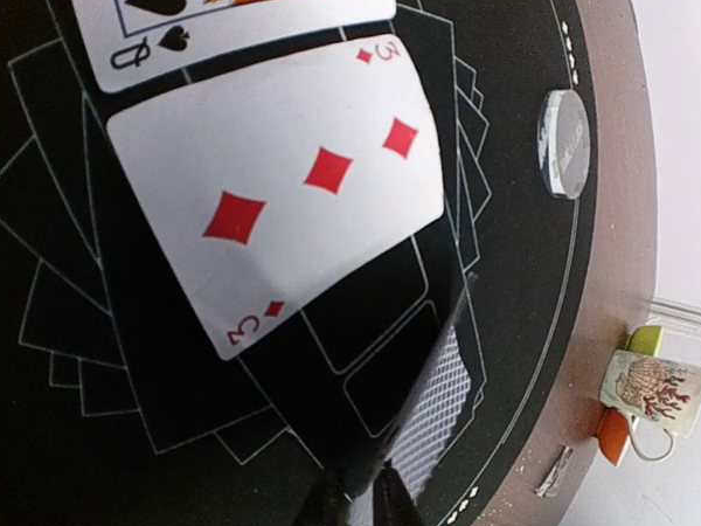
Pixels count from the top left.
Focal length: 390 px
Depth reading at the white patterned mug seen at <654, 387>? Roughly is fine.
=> It's roughly 36 centimetres from the lens.
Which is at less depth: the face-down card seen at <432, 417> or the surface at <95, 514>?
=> The surface at <95, 514> is closer to the camera.
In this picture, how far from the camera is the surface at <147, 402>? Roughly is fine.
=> Roughly 8 centimetres.
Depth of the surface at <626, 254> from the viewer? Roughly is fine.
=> 38 centimetres from the camera.
